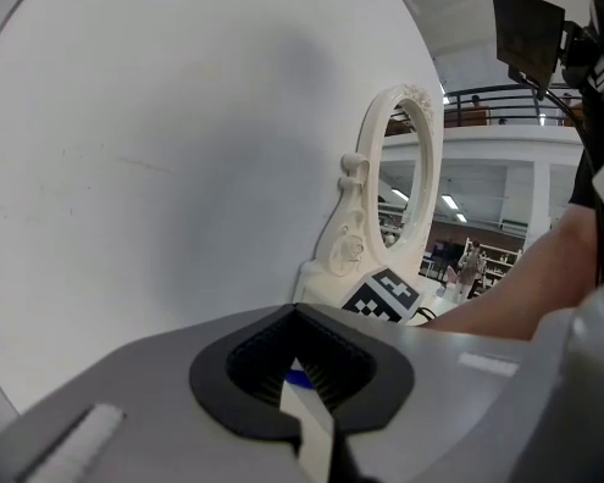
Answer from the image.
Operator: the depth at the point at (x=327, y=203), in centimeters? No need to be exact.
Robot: 45
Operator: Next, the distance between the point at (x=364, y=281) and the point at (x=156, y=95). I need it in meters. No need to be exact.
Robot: 0.40
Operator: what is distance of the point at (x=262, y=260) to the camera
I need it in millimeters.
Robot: 389
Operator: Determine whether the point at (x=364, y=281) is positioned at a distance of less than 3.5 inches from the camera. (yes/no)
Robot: no
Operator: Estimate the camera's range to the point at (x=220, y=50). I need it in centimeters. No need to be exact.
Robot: 21
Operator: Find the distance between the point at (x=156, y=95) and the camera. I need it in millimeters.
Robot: 188
